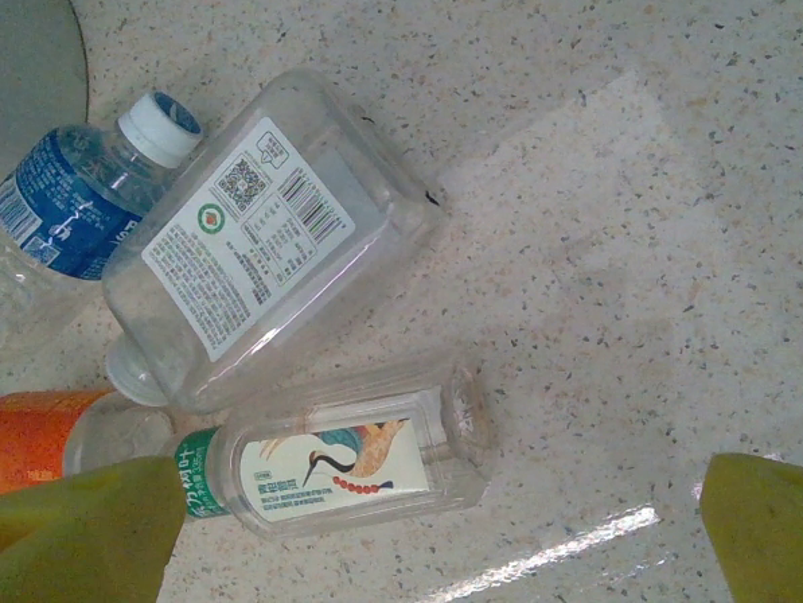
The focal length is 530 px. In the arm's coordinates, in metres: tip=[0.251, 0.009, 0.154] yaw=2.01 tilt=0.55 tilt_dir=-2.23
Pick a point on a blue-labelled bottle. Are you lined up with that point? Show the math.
Blue-labelled bottle: at (67, 199)
Where the gripper would land: (527, 370)
Gap right in the image ~ -0.188 m
Gap up in the image ~ 0.077 m
Image right, in the arm's axes = (cos(yaw), sin(yaw)) = (cos(2.01), sin(2.01)) = (-0.425, 0.905)
Image up, in the arm's axes = (-sin(yaw), cos(yaw)) = (-0.905, -0.425)
Move = gap right * image right + gap up * image up = -0.188 * (-0.425, 0.905) + 0.077 * (-0.905, -0.425) = (0.010, -0.203) m
Target = tip + move = (0.251, 0.009) + (0.010, -0.203) = (0.261, -0.194) m
Length of the move = sqrt(0.010**2 + (-0.203)**2) = 0.203 m
Lined up (within 0.02 m)? 0.203 >= 0.02, so no
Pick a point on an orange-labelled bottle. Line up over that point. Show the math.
Orange-labelled bottle: at (47, 428)
Where the gripper would land: (527, 370)
Gap right in the image ~ -0.207 m
Gap up in the image ~ -0.024 m
Image right, in the arm's axes = (cos(yaw), sin(yaw)) = (cos(2.01), sin(2.01)) = (-0.425, 0.905)
Image up, in the arm's axes = (-sin(yaw), cos(yaw)) = (-0.905, -0.425)
Move = gap right * image right + gap up * image up = -0.207 * (-0.425, 0.905) + (-0.024) * (-0.905, -0.425) = (0.110, -0.177) m
Target = tip + move = (0.251, 0.009) + (0.110, -0.177) = (0.361, -0.168) m
Length of the move = sqrt(0.110**2 + (-0.177)**2) = 0.208 m
Lined up before the move (within 0.02 m)? 0.208 >= 0.02, so no
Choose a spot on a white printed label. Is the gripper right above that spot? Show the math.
White printed label: at (257, 245)
Where the gripper would land: (527, 370)
Gap right in the image ~ -0.100 m
Gap up in the image ~ 0.055 m
Image right, in the arm's axes = (cos(yaw), sin(yaw)) = (cos(2.01), sin(2.01)) = (-0.425, 0.905)
Image up, in the arm's axes = (-sin(yaw), cos(yaw)) = (-0.905, -0.425)
Move = gap right * image right + gap up * image up = -0.100 * (-0.425, 0.905) + 0.055 * (-0.905, -0.425) = (-0.007, -0.114) m
Target = tip + move = (0.251, 0.009) + (-0.007, -0.114) = (0.244, -0.105) m
Length of the move = sqrt((-0.007)**2 + (-0.114)**2) = 0.114 m
Lined up (within 0.02 m)? 0.114 >= 0.02, so no
